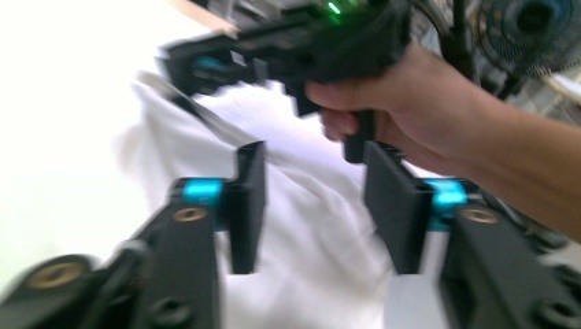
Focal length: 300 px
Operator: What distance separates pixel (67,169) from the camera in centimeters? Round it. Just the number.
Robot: 17
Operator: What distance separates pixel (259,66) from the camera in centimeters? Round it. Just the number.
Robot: 16
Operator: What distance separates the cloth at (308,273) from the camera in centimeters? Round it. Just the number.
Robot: 18
